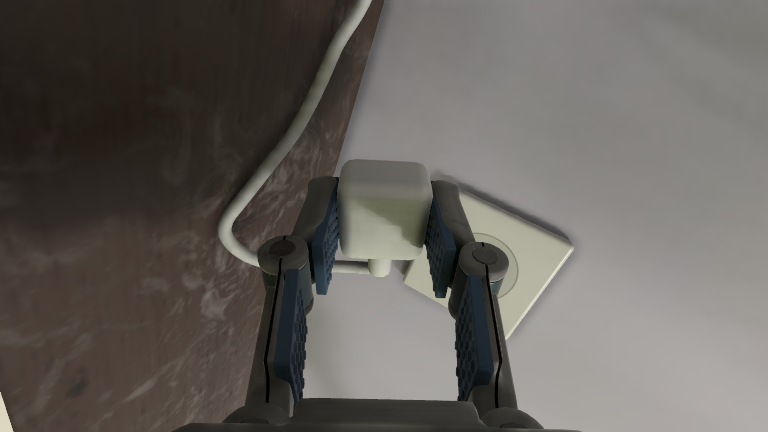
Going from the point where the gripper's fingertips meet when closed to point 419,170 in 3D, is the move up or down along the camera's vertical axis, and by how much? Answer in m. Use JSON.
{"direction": "up", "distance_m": 0.020}

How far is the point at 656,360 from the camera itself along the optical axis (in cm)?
20.8

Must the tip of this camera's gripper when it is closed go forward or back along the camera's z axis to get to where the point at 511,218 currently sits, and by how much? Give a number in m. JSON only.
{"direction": "forward", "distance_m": 0.068}

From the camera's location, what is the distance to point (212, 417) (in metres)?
0.255

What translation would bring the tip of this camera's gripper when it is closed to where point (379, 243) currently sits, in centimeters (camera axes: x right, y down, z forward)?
(-0.1, 0.9, -0.2)

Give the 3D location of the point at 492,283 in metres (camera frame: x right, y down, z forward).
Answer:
(0.032, 0.020, 0.100)

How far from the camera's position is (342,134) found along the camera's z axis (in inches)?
8.95

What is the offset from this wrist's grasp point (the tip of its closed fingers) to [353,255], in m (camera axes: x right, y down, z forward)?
(-0.012, 0.014, 0.003)

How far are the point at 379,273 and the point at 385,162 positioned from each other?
5.3 centimetres

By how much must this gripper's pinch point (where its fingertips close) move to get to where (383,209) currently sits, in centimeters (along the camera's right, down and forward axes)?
(0.0, -0.5, -1.4)

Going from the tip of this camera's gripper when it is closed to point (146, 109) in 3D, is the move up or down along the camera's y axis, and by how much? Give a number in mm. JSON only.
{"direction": "up", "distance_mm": 34}

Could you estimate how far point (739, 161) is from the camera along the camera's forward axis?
6.41 inches

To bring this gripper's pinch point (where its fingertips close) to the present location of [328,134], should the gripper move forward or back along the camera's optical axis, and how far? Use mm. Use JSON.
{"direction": "forward", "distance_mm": 73}

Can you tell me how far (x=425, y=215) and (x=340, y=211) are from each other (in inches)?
1.27

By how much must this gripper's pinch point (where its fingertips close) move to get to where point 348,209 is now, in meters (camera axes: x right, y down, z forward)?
(-0.013, -0.005, -0.013)

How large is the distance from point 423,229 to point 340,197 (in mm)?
35

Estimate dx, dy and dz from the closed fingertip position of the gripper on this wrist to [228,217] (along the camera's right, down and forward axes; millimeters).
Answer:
(-70, -2, 15)

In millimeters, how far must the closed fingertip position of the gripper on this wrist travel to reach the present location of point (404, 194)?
21

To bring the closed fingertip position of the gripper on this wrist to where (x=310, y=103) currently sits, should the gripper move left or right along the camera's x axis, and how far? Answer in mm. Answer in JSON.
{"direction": "left", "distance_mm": 33}

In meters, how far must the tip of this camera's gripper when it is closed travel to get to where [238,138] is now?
0.070
